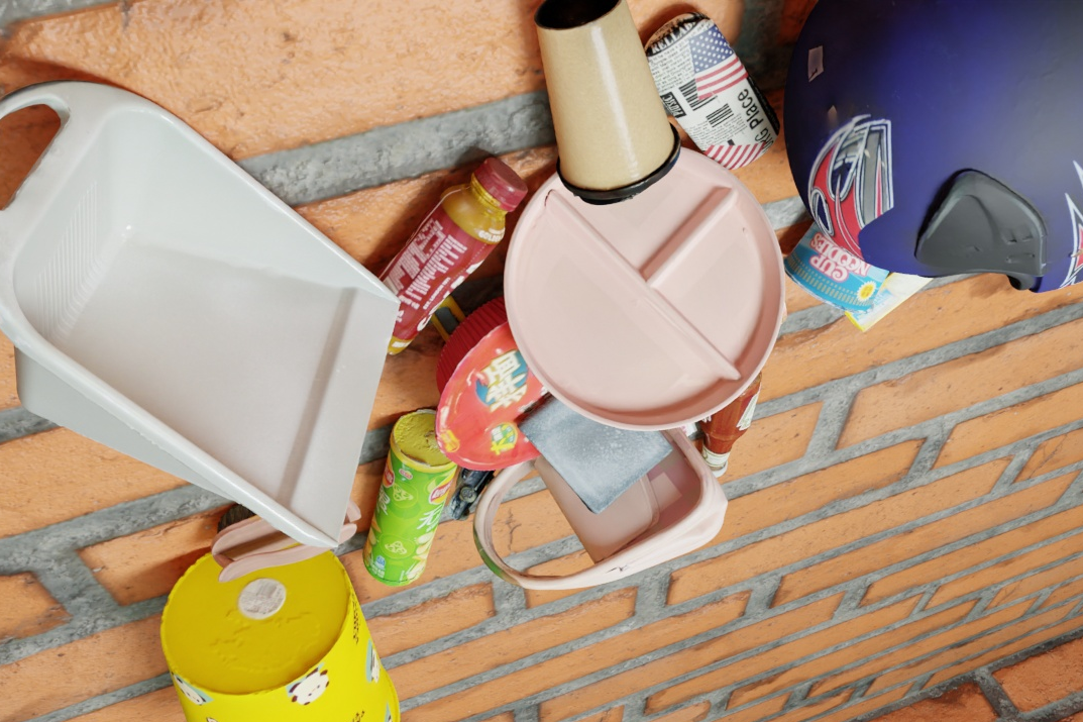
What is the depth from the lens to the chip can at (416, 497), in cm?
94.9
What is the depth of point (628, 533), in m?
0.868
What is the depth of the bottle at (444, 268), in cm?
72.0
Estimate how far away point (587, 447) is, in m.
0.834
